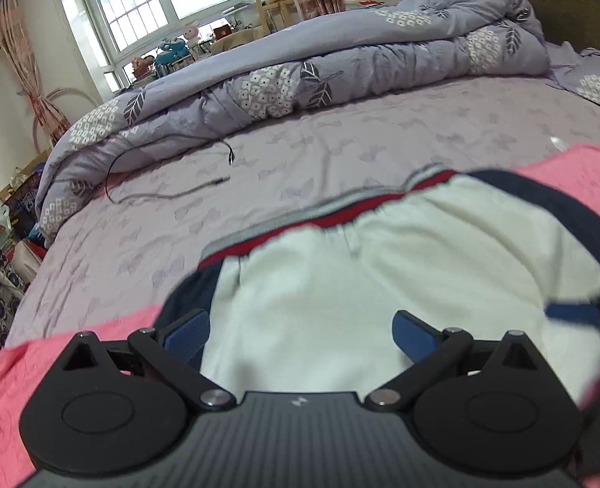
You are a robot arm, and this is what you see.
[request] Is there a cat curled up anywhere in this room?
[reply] No, there's no cat in view.
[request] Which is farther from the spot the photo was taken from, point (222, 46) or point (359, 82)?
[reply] point (222, 46)
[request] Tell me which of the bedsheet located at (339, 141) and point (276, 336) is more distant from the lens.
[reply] the bedsheet located at (339, 141)
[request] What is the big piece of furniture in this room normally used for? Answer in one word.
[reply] Sleeping
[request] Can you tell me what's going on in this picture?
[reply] A black gripper with blue pads is held over a white garment with dark navy and red trim, which lies on a bed with a folded floral duvet and a thin black cable behind it.
